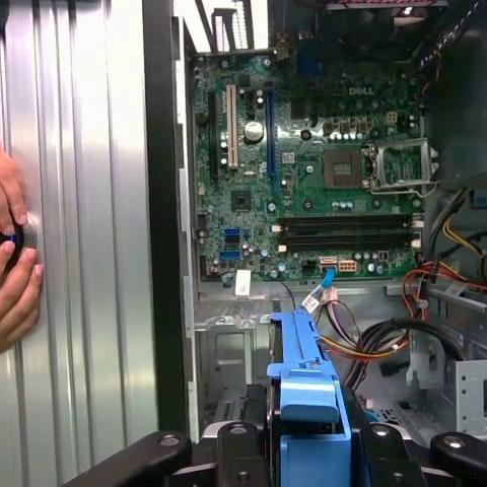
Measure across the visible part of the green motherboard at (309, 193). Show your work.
True size ≈ 21.7 cm
Endpoints: (308, 76), (310, 277)
Apparent size = sqrt((310 - 308)^2 + (277 - 76)^2) = 201 px
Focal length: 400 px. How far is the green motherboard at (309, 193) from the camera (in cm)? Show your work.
Depth = focal length * true size / apparent size = 400 * 21.7 / 201 = 43.2 cm
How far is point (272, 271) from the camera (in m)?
0.431
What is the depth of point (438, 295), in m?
0.389
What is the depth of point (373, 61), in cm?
38.6
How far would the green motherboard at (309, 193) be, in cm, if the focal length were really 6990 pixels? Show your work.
Depth = focal length * true size / apparent size = 6990 * 21.7 / 201 = 754.6 cm
